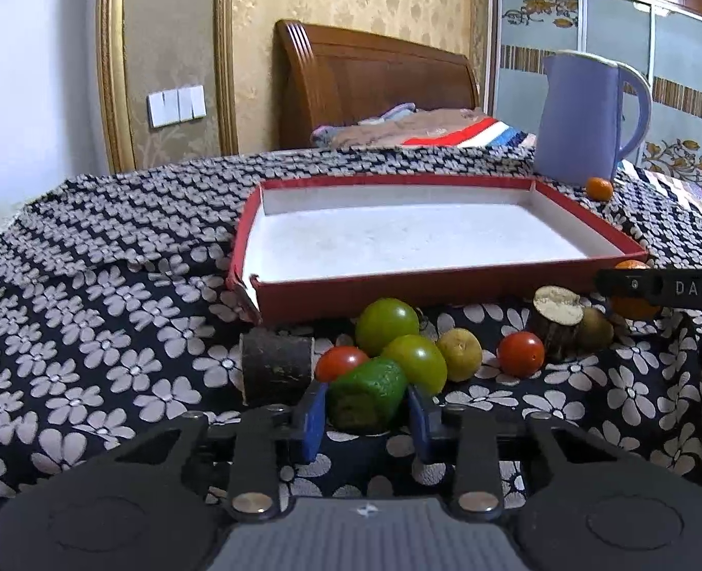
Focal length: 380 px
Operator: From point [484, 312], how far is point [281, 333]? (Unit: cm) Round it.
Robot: 13 cm
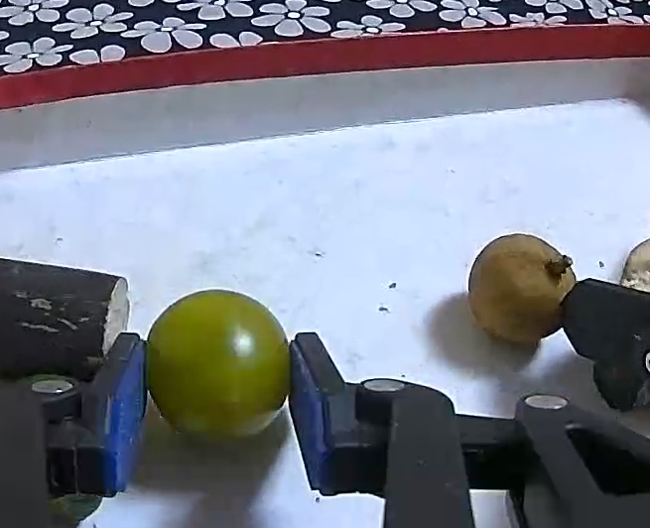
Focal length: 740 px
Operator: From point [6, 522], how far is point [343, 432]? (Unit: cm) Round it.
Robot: 5 cm
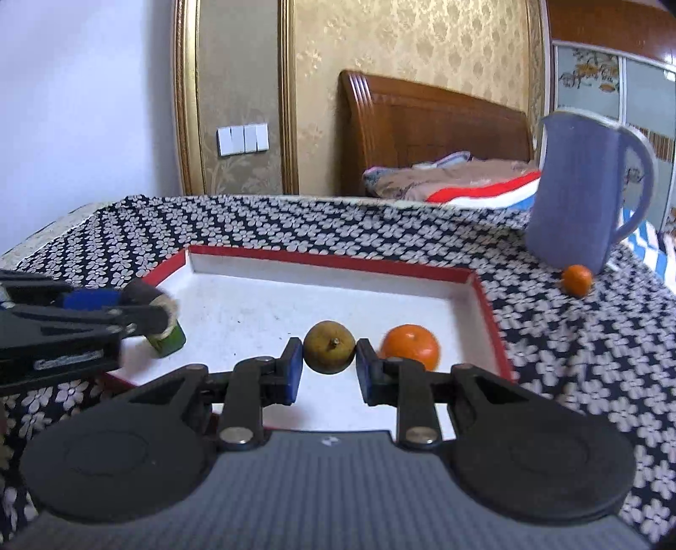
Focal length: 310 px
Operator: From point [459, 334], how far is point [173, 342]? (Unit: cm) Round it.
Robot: 24 cm
